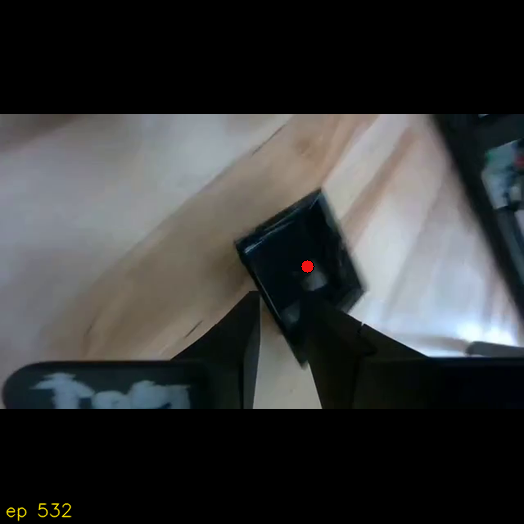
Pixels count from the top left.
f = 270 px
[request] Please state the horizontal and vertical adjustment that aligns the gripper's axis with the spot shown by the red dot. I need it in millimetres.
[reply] 12 millimetres right, then 9 millimetres up
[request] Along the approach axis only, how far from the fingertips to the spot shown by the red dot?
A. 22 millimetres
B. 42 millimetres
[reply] A
